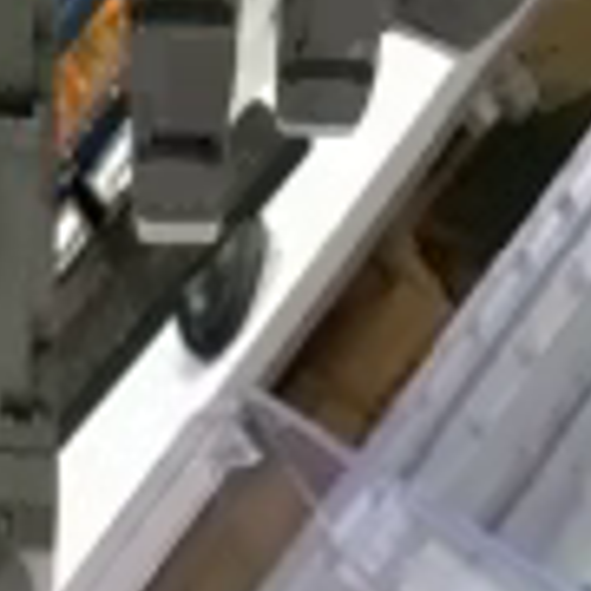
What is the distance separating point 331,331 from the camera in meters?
1.975

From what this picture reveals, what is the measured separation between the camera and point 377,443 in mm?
322

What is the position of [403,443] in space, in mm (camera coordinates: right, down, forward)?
(35, 38, 313)

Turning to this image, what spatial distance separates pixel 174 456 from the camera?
27.1 cm

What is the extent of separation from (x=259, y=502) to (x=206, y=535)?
0.018 metres

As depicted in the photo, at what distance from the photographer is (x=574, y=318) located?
0.299 m

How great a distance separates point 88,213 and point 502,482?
0.795 meters

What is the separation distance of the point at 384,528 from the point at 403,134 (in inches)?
17.94

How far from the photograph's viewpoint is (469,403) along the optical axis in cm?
30.4

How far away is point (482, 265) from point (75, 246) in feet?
1.521

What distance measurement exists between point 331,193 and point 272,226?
0.206 feet

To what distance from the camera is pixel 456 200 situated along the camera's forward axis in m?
1.128

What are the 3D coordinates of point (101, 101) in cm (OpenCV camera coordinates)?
(-20.2, -15.3, 93.0)

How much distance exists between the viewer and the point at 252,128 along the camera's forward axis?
0.839m

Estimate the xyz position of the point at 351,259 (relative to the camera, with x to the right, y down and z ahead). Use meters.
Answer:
(0.037, -0.019, 0.654)

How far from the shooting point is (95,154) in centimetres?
93.2

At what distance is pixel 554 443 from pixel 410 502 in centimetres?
9.6

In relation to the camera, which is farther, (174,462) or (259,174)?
(259,174)

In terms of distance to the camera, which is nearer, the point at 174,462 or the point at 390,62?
the point at 174,462

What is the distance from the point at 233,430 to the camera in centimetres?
26.6
